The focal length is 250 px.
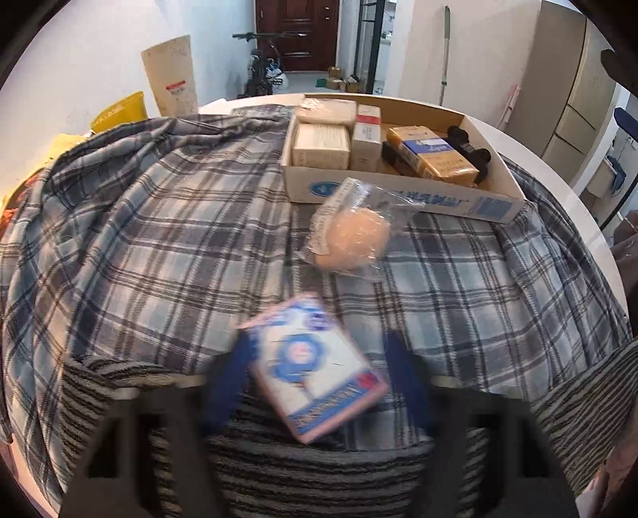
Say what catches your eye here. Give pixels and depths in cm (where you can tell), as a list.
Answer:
- clear bag (355, 239)
- blue label (425, 145): 19.6 cm
- shallow cardboard box (399, 195)
- striped cloth (319, 470): 7.3 cm

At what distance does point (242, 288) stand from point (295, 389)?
0.273 ft

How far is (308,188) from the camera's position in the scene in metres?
0.192

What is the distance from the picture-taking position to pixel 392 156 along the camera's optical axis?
0.754 feet

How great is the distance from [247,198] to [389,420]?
8.18 inches

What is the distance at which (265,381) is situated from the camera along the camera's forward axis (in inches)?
3.99

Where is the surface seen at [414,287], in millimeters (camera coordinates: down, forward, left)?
(13, 168, -69)

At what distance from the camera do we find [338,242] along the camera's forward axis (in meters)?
0.142

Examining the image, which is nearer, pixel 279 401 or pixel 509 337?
pixel 279 401

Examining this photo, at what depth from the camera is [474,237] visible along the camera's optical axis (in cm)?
19.6

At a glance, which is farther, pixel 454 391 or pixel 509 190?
pixel 509 190

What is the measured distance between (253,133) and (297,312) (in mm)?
264

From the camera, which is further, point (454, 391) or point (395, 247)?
point (395, 247)

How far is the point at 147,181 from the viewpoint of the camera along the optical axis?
0.688 feet

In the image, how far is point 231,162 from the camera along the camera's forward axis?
9.59 inches

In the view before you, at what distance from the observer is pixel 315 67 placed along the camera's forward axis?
112.42 inches

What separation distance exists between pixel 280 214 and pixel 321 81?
3298 mm

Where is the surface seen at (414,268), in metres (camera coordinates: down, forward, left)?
(0.000, 0.176, -0.072)
